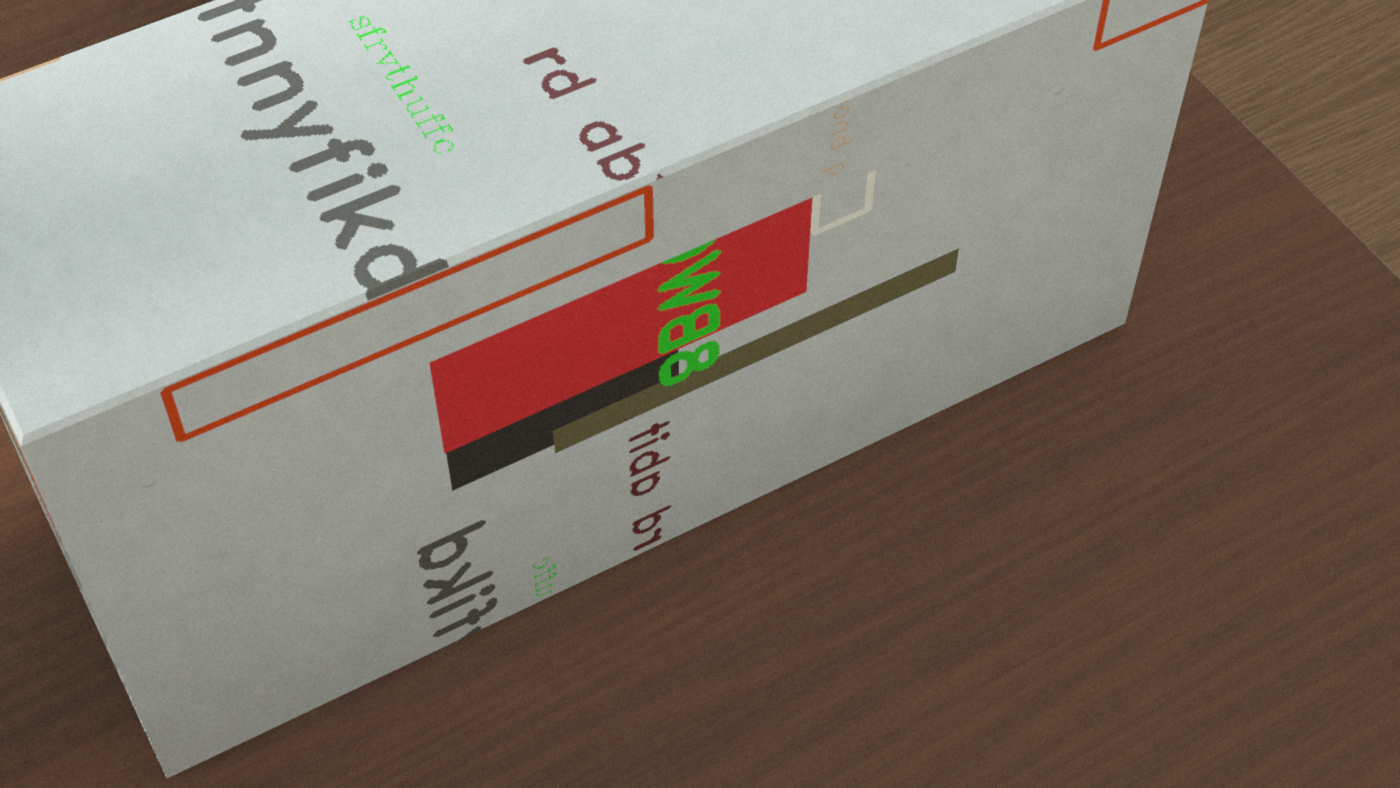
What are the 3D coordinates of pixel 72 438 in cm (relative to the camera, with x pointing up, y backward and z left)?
(-0.5, -26.3, 7.6)

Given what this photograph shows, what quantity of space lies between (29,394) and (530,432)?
0.249 feet

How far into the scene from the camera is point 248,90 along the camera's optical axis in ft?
0.962

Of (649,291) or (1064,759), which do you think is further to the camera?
(1064,759)

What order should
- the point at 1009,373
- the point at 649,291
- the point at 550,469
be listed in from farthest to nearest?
the point at 1009,373 > the point at 550,469 > the point at 649,291

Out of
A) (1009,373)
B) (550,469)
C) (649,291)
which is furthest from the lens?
(1009,373)

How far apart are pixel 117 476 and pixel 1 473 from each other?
0.336ft

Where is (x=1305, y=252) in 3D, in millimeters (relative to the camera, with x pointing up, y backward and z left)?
(26, -394, -110)

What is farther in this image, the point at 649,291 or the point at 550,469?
the point at 550,469

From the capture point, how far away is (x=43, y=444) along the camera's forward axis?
26.1 centimetres

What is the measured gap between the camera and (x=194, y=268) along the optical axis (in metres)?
0.275

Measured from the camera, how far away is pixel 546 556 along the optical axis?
0.340 meters

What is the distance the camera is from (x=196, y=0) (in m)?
0.433

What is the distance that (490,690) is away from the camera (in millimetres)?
341

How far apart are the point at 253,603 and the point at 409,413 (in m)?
0.039

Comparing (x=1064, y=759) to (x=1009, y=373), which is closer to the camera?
(x=1064, y=759)

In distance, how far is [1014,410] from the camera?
373mm

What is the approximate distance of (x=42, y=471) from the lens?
26.5cm

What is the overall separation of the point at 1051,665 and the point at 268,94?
0.150 metres

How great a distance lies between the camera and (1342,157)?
1.373m

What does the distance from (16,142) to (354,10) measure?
49 mm

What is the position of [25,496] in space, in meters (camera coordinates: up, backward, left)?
(-0.017, -0.362, 0.113)
